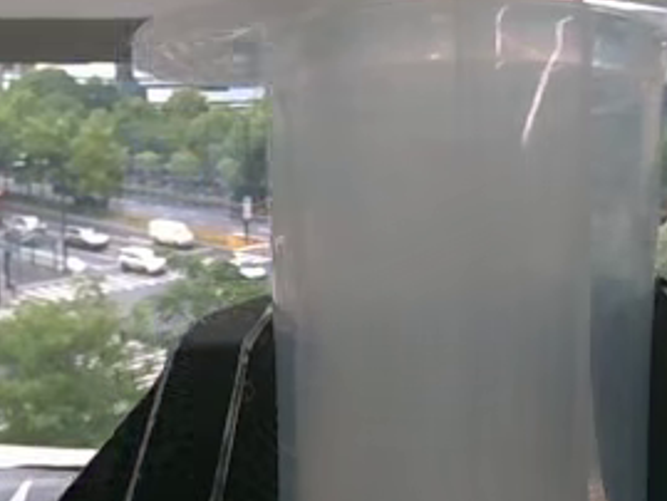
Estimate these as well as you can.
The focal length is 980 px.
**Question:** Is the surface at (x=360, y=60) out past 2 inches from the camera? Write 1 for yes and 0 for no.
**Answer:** 1

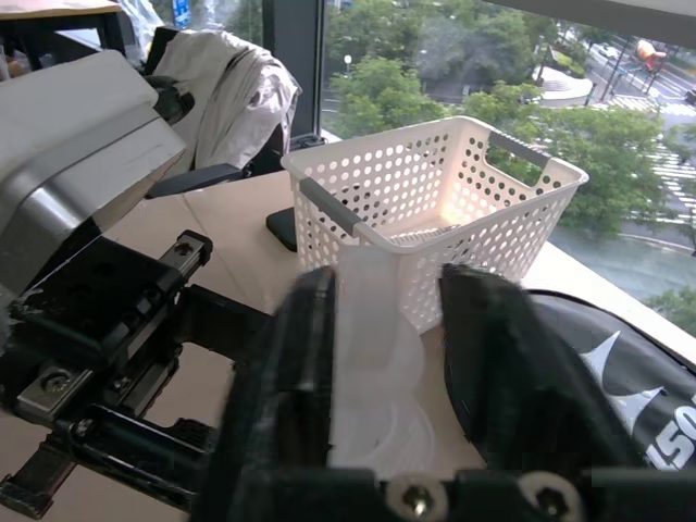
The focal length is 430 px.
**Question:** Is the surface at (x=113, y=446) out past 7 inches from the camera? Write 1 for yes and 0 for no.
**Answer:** 0

